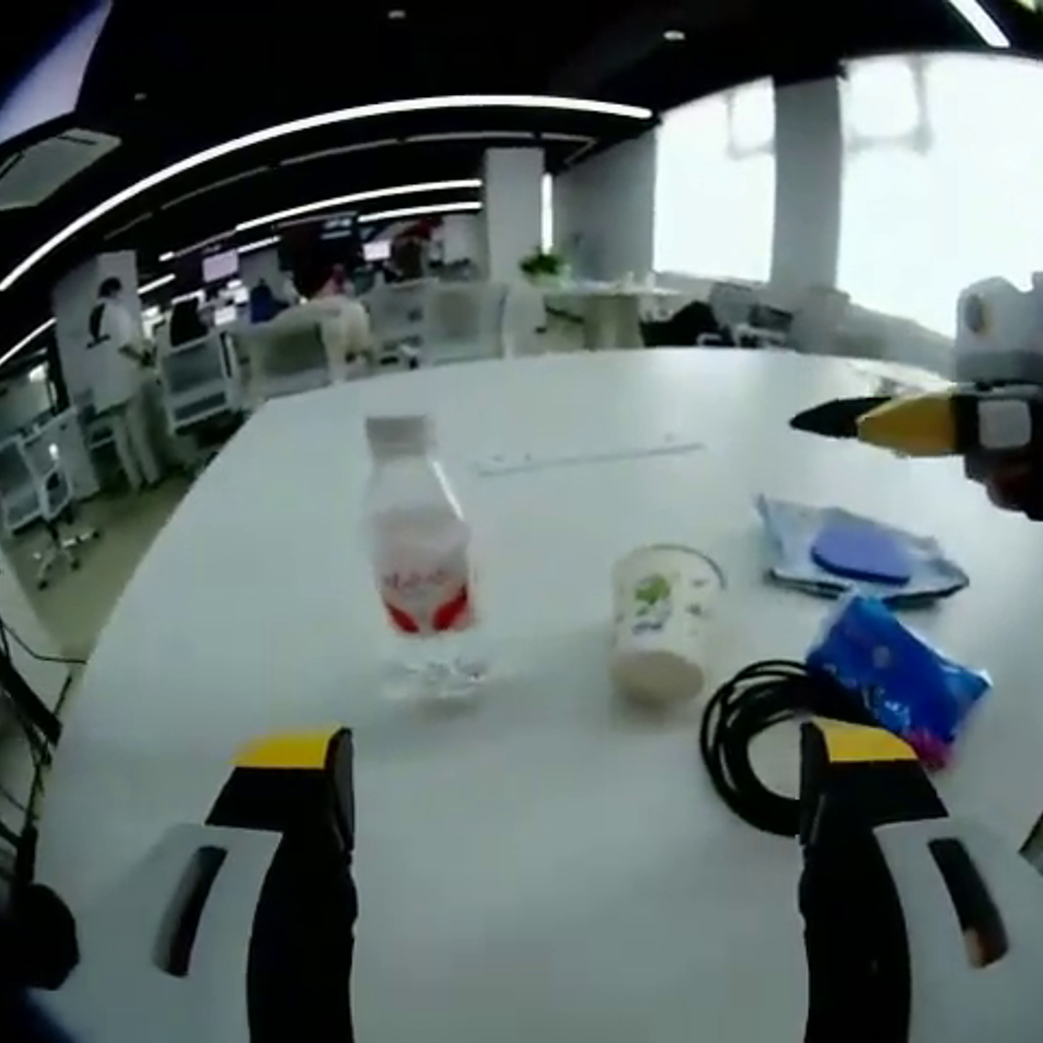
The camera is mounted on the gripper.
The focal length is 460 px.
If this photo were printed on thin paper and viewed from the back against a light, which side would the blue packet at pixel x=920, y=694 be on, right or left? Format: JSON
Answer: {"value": "left"}
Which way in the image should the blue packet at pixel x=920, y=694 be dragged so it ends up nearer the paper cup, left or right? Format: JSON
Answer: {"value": "left"}
